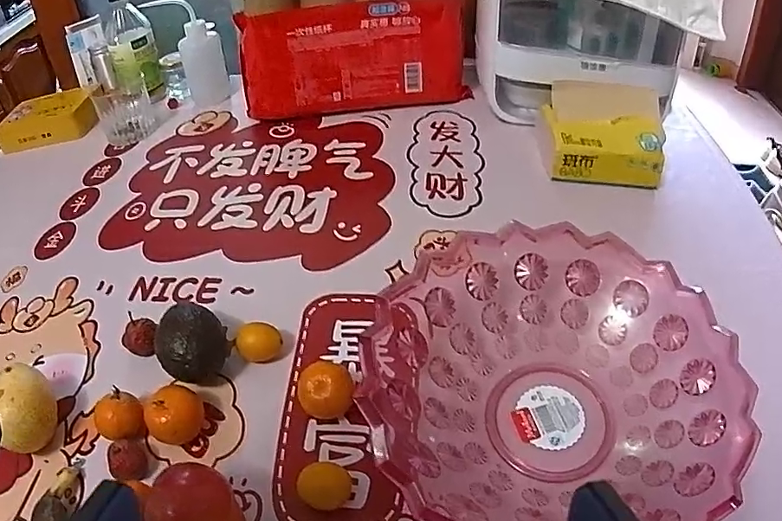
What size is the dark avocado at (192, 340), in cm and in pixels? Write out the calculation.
True span ~ 5.8 cm
Edge pixels: (174, 377), (208, 309)
Span in pixels = sqrt((208 - 174)**2 + (377 - 309)**2) = 76 px
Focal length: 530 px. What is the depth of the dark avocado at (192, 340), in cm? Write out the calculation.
Depth = focal length * true span / span in pixels = 530 * 5.8 / 76 = 40.4 cm
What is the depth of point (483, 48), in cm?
57.5
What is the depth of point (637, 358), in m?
0.366
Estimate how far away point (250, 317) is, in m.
0.448
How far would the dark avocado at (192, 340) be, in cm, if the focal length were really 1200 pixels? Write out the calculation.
Depth = focal length * true span / span in pixels = 1200 * 5.8 / 76 = 91.6 cm
